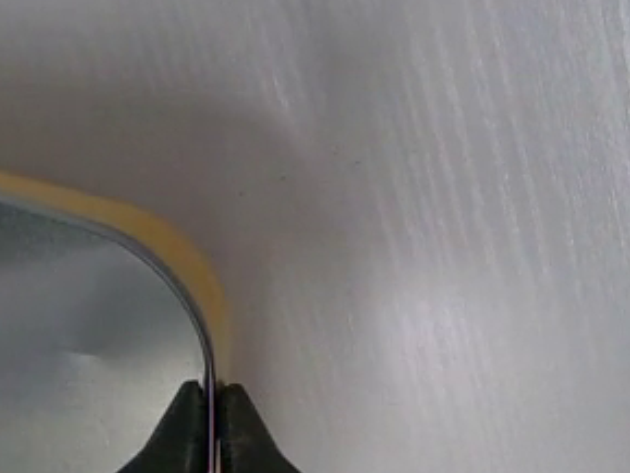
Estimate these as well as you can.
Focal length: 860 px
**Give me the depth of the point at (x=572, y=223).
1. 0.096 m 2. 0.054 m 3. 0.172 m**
3. 0.172 m

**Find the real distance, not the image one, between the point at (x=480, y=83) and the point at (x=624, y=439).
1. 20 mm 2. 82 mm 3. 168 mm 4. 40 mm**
2. 82 mm

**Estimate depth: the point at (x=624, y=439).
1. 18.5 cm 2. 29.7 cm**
1. 18.5 cm

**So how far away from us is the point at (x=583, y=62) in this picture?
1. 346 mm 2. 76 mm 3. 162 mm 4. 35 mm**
3. 162 mm

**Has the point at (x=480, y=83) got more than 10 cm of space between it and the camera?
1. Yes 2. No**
1. Yes

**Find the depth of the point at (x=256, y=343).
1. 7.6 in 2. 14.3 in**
1. 7.6 in

